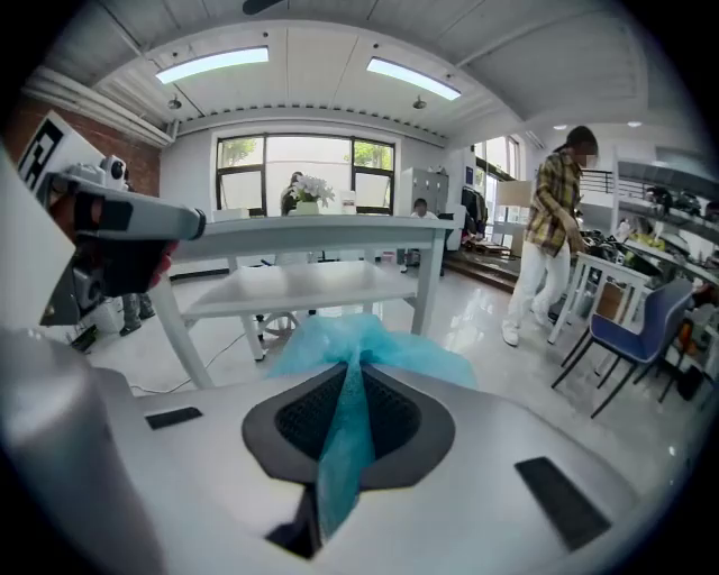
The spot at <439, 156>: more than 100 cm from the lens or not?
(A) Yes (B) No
(A)
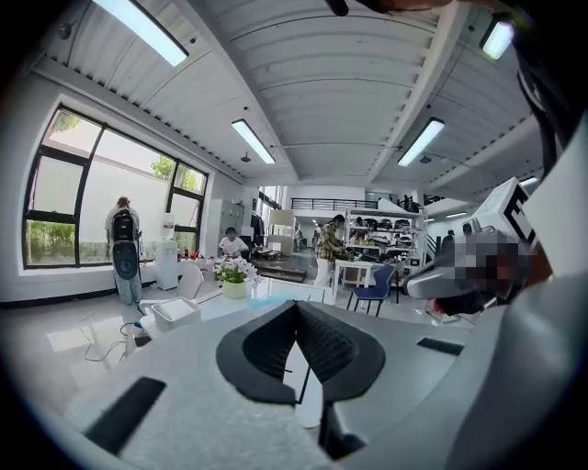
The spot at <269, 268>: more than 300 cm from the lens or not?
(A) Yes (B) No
(A)
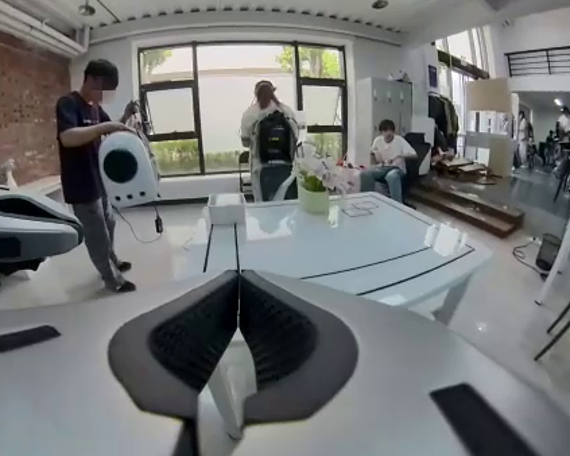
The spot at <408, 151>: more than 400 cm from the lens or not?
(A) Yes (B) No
(B)
